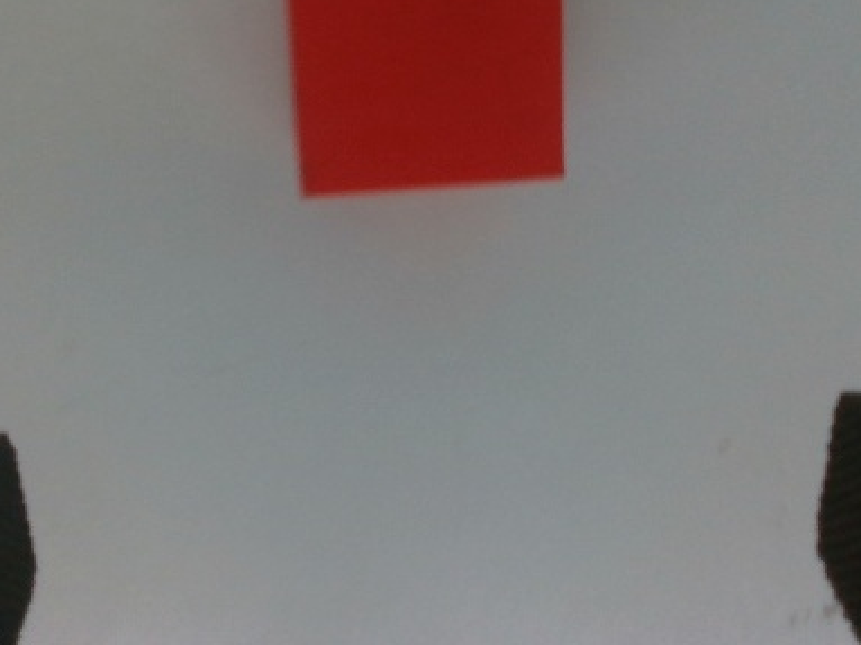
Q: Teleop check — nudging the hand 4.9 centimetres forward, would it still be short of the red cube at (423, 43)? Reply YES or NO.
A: YES
